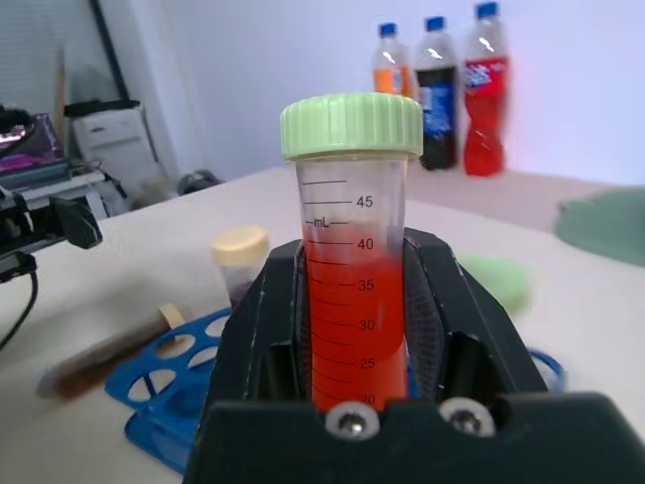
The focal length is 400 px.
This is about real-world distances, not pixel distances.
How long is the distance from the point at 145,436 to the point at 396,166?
0.254m

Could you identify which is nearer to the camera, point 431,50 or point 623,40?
point 623,40

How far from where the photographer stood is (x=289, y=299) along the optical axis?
0.074m

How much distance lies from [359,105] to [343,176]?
0.014 m

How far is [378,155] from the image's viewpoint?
3.23 inches

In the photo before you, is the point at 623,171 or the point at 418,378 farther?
the point at 623,171

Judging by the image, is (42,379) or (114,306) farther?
(114,306)

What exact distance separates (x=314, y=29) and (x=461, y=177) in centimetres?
48.6

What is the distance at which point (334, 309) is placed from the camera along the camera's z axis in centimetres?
9.2

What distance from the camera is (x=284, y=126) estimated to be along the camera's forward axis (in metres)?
0.088

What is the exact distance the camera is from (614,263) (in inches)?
14.32

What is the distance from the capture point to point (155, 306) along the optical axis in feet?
1.347

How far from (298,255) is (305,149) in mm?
24

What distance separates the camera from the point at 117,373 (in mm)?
247

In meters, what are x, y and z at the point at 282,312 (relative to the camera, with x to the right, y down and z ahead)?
(-0.006, 0.013, 0.071)

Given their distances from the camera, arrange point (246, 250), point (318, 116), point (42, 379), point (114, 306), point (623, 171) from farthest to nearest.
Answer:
point (623, 171) > point (114, 306) > point (42, 379) > point (246, 250) > point (318, 116)

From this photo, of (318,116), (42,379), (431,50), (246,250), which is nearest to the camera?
(318,116)

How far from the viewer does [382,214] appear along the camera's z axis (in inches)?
3.40

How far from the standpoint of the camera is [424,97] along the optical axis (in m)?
0.664

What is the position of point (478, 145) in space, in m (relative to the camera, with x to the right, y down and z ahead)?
(0.256, -0.151, 0.641)

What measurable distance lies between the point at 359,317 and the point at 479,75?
1.960ft

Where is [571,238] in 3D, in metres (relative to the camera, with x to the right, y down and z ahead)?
(0.265, -0.001, 0.416)

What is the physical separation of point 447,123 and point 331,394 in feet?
2.153
